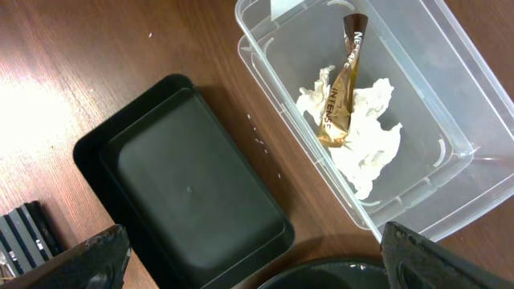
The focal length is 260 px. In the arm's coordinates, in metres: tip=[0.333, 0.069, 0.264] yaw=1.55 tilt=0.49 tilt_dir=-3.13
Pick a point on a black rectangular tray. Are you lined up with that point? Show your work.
Black rectangular tray: pixel (177, 185)
Going straight down, the gripper lands at: (260, 176)
Error right in the image ≈ -0.117 m
Error up in the image ≈ -0.014 m
Image right, in the arm's axes = (cos(yaw), sin(yaw)) = (cos(1.55), sin(1.55)) = (0.021, 1.000)
Image up, in the arm's axes = (-sin(yaw), cos(yaw)) = (-1.000, 0.021)
Move = error right × image right + error up × image up = -0.117 × (0.021, 1.000) + (-0.014) × (-1.000, 0.021) = (0.012, -0.117) m
New position = tip + move = (0.333, 0.069) + (0.012, -0.117) = (0.345, -0.048) m
Length of the move = √(0.012² + (-0.117)²) = 0.118 m
Lined up (within 0.02 m)? 0.118 ≥ 0.02, so no
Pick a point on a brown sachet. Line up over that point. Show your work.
Brown sachet: pixel (332, 132)
Going straight down, the gripper lands at: (260, 176)
Error right in the image ≈ 0.093 m
Error up in the image ≈ 0.060 m
Image right, in the arm's axes = (cos(yaw), sin(yaw)) = (cos(1.55), sin(1.55)) = (0.021, 1.000)
Image up, in the arm's axes = (-sin(yaw), cos(yaw)) = (-1.000, 0.021)
Move = error right × image right + error up × image up = 0.093 × (0.021, 1.000) + 0.060 × (-1.000, 0.021) = (-0.058, 0.094) m
New position = tip + move = (0.333, 0.069) + (-0.058, 0.094) = (0.275, 0.163) m
Length of the move = √((-0.058)² + 0.094²) = 0.110 m
Lined up already (within 0.02 m)? 0.110 ≥ 0.02, so no
